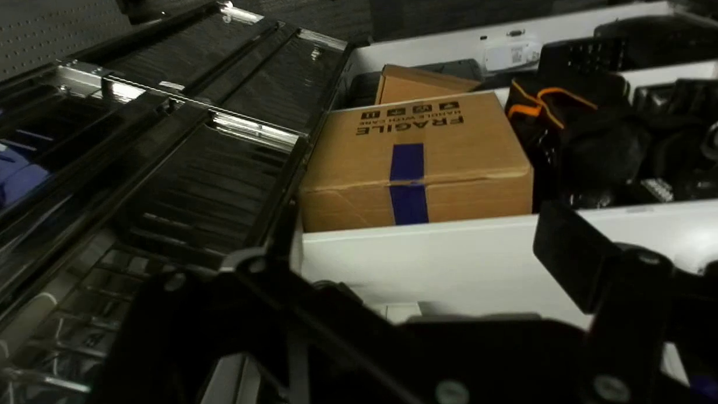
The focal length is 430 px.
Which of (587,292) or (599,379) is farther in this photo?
(587,292)

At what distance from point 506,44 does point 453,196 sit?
0.52m

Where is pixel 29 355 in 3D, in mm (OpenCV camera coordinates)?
(-257, 120, 331)

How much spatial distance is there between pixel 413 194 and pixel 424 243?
0.10 meters

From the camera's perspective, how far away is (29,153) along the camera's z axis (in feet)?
1.56

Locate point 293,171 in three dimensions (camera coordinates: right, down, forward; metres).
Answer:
(-0.092, -0.043, 0.601)

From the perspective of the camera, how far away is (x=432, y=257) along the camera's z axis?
530 mm

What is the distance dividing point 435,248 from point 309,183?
21.6 centimetres

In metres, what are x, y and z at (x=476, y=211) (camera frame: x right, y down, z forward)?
(0.164, 0.013, 0.598)

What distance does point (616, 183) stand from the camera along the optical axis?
564 millimetres

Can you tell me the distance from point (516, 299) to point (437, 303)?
9.9 centimetres

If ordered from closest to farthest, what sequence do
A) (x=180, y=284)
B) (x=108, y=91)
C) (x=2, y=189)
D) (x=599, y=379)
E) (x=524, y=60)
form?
(x=599, y=379) < (x=180, y=284) < (x=2, y=189) < (x=108, y=91) < (x=524, y=60)

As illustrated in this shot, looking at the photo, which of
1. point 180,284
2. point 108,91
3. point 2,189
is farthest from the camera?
point 108,91

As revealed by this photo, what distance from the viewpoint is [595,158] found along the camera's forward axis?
56.5 centimetres

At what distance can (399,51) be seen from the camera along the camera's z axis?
40.74 inches

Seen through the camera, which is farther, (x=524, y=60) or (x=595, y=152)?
(x=524, y=60)

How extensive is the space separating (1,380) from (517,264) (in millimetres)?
501

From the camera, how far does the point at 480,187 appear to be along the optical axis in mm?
582

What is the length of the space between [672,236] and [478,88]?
1.617 feet

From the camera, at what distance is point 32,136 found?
497mm

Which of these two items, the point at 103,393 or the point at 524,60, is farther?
the point at 524,60

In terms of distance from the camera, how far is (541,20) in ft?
3.00

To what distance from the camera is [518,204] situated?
1.915 ft
